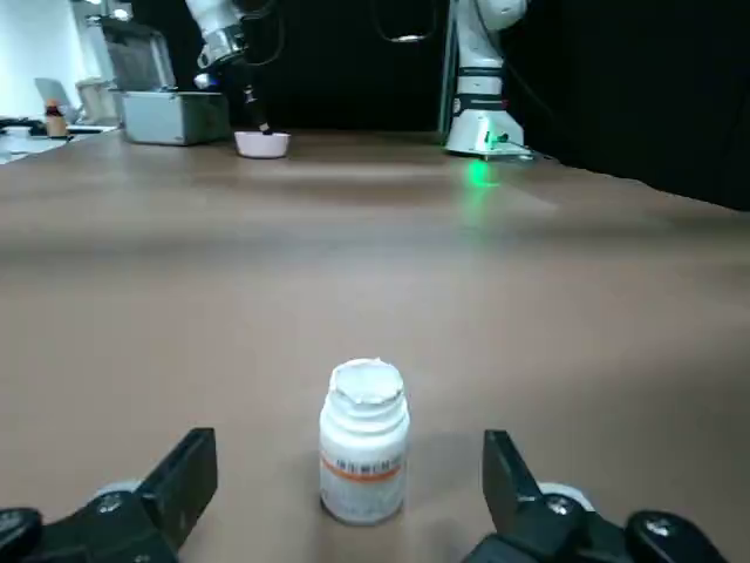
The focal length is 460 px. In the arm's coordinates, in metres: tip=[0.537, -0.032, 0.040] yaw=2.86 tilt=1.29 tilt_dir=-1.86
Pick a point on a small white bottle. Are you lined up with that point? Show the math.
Small white bottle: pixel (365, 459)
Where the gripper would land if lowered vertically: (353, 442)
Gap right in the image ≈ 0.004 m
Gap up in the image ≈ -0.001 m
Image right, in the arm's axes = (cos(yaw), sin(yaw)) = (cos(2.86), sin(2.86)) = (-0.961, 0.278)
Image up, in the arm's axes = (-sin(yaw), cos(yaw)) = (-0.278, -0.961)
Move = gap right · image right + gap up · image up = 0.004 · (-0.961, 0.278) + (-0.001) · (-0.278, -0.961) = (-0.004, 0.002) m
New position = tip + move = (0.537, -0.032) + (-0.004, 0.002) = (0.533, -0.030) m
Length of the move = √((-0.004)² + 0.002²) = 0.004 m
Lined up (within 0.02 m)? 0.004 < 0.02, so yes
